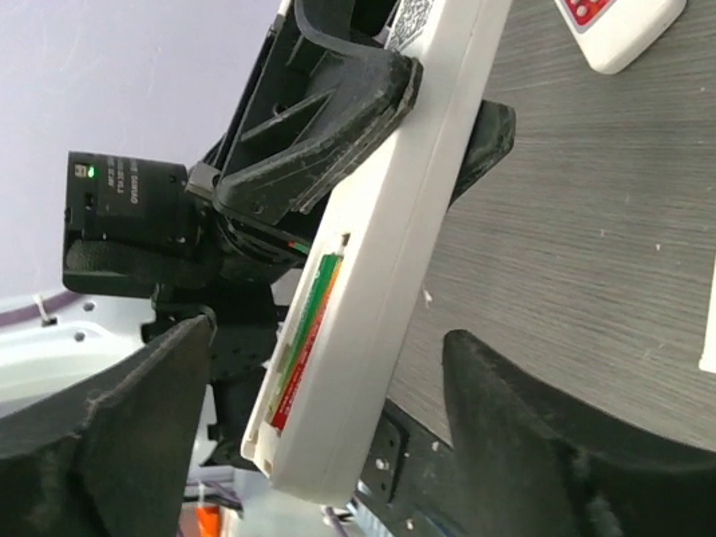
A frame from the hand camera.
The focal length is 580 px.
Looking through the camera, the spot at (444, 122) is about 14.0 centimeters away.
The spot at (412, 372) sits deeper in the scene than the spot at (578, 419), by 39.5 centimeters.
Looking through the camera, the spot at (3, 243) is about 65.7 centimeters away.
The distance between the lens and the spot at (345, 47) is 16.6 centimeters.
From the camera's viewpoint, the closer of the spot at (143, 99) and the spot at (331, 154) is the spot at (331, 154).
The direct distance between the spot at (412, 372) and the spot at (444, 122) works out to 36.4 centimeters.
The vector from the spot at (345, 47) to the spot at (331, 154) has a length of 3.7 centimeters.
